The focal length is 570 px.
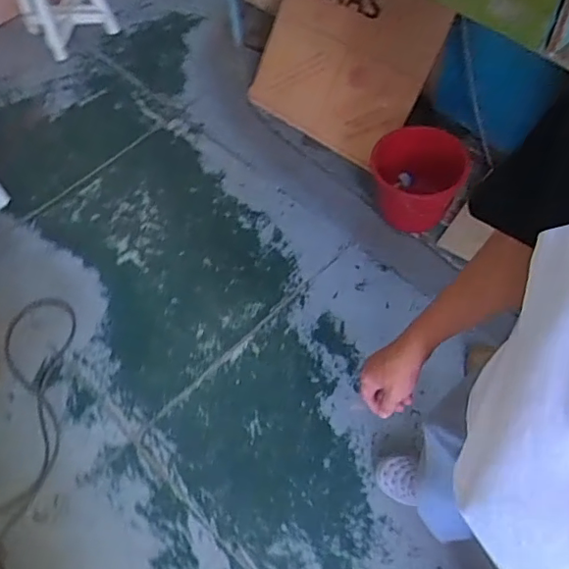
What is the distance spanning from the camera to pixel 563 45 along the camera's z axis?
106.8 centimetres

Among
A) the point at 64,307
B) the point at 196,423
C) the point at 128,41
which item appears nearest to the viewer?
the point at 196,423

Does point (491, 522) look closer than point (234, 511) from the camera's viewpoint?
Yes

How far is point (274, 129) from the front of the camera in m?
2.121

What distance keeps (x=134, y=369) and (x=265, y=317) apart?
0.412 metres

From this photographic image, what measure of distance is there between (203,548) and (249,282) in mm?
773

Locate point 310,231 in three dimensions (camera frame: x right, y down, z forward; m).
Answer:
(0.085, -0.175, 1.867)

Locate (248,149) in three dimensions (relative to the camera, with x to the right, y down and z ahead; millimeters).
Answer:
(-131, -494, 2095)

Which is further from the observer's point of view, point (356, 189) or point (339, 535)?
point (356, 189)

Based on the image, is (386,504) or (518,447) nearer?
(518,447)

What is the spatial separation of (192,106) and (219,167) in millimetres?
348

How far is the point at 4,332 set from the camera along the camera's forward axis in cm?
169.9

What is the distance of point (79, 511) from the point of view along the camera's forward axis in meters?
1.461

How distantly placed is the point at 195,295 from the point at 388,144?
0.759 m

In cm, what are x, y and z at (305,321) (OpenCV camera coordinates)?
(6.3, 11.0, 171.4)

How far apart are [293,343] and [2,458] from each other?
35.69 inches

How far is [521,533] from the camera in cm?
41.1

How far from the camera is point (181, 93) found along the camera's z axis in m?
2.273

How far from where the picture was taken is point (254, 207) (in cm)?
196.5

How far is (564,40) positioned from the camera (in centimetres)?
105.9

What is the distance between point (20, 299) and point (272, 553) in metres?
1.073

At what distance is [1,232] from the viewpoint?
6.418ft

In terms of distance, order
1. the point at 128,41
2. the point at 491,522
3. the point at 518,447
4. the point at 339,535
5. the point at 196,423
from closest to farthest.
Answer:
1. the point at 518,447
2. the point at 491,522
3. the point at 339,535
4. the point at 196,423
5. the point at 128,41
